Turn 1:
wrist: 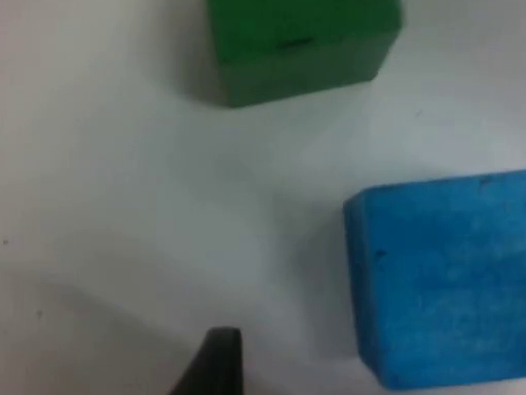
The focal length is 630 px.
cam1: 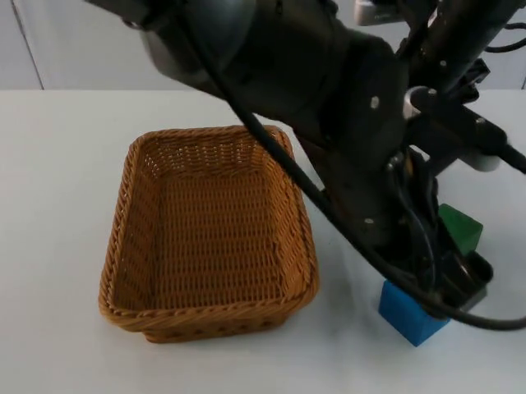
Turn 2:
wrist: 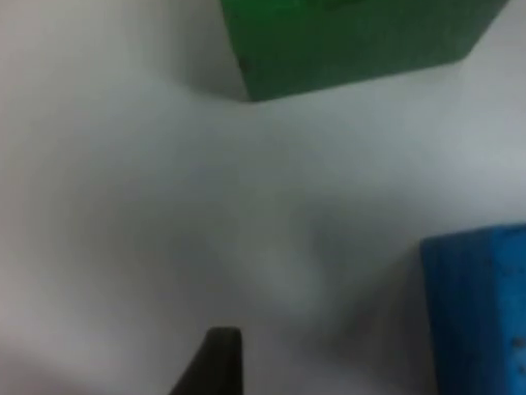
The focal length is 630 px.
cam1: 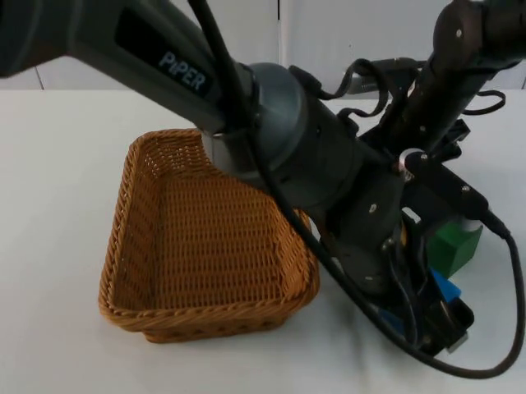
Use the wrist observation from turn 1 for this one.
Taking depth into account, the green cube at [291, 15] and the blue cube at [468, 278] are 3.1 inches apart.
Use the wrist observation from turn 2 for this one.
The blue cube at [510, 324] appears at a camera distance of 3.5 inches.
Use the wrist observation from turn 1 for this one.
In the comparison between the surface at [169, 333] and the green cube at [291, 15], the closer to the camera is the green cube at [291, 15].
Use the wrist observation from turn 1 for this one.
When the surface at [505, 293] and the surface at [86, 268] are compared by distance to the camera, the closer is the surface at [505, 293].
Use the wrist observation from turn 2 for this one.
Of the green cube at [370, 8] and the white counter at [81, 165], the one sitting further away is the white counter.
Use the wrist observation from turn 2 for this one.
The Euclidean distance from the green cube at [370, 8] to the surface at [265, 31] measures 0.7 inches.
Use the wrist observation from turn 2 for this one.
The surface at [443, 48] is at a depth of 5.2 inches.
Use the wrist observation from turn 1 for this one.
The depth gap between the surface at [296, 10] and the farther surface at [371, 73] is 1.6 inches.
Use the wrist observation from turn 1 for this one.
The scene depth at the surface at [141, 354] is 7.9 inches.
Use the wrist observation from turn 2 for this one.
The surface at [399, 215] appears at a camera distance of 5.5 inches.
